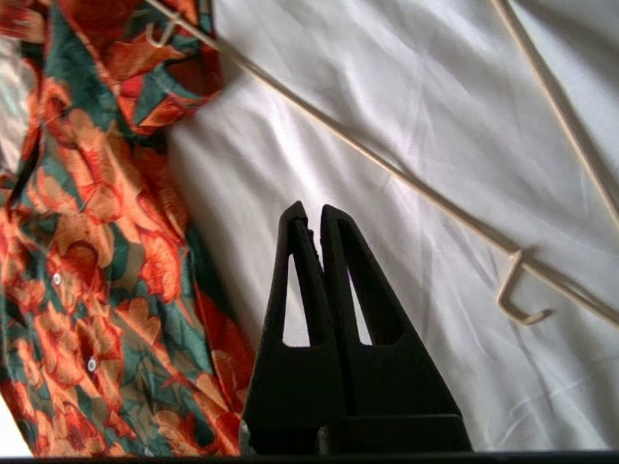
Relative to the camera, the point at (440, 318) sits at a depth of 24.4 centimetres.
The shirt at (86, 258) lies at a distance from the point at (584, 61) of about 42.0 centimetres.
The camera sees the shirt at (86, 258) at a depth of 40.5 centimetres.
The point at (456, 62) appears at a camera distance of 21.6 centimetres.
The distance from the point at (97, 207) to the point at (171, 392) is 19.3 centimetres.
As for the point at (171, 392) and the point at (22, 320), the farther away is the point at (22, 320).
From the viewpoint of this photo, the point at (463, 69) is 21.5 centimetres away.
